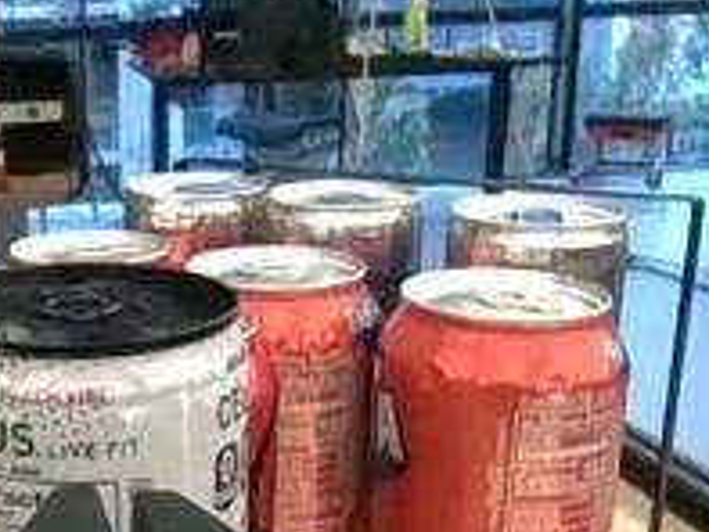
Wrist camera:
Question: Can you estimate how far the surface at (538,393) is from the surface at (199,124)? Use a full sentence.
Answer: From the surface at (199,124) to the surface at (538,393) it is 4.600 metres.

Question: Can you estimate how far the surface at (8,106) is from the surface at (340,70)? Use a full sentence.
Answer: From the surface at (340,70) to the surface at (8,106) it is 4.298 metres.

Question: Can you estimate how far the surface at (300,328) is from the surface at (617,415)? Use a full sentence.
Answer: From the surface at (617,415) to the surface at (300,328) it is 0.086 metres.

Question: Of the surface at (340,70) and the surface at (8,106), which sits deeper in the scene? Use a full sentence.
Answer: Of the surface at (340,70) and the surface at (8,106), the one farther from the camera is the surface at (340,70).

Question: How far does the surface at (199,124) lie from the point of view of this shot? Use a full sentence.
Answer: From where the picture was taken, the surface at (199,124) is about 4.825 metres away.

